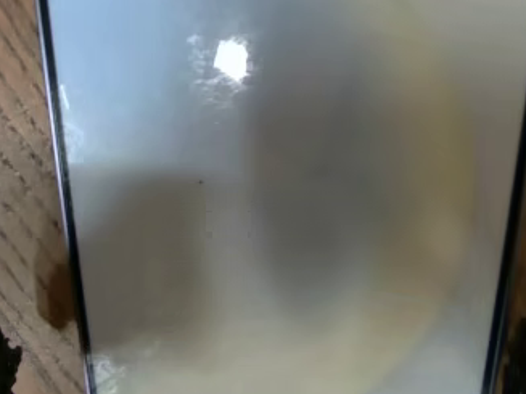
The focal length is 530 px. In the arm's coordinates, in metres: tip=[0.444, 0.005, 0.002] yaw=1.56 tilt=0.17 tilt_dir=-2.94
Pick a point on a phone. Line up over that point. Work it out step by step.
Phone: at (298, 21)
Going straight down, the gripper lands at: (260, 352)
Error right in the picture ~ 0.005 m
Error up in the picture ~ 0.058 m
Picture right, in the arm's axes = (cos(yaw), sin(yaw)) = (cos(1.56), sin(1.56)) = (0.011, 1.000)
Picture up, in the arm's axes = (-sin(yaw), cos(yaw)) = (-1.000, 0.011)
Move = error right * picture right + error up * picture up = 0.005 * (0.011, 1.000) + 0.058 * (-1.000, 0.011) = (-0.058, 0.006) m
Target = tip + move = (0.444, 0.005) + (-0.058, 0.006) = (0.386, 0.011) m
Distance to move = sqrt((-0.058)**2 + 0.006**2) = 0.058 m
Lined up before moving (within 0.02 m)? 0.058 >= 0.02, so no
